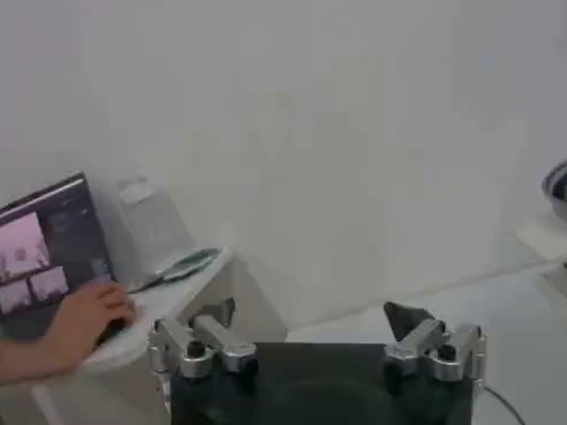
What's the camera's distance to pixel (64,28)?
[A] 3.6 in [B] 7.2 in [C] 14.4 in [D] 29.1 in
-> [D] 29.1 in
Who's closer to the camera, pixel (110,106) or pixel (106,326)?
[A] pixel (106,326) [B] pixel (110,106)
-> [A] pixel (106,326)
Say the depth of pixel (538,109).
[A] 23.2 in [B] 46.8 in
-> [A] 23.2 in
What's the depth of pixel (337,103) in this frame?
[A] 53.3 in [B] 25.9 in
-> [B] 25.9 in
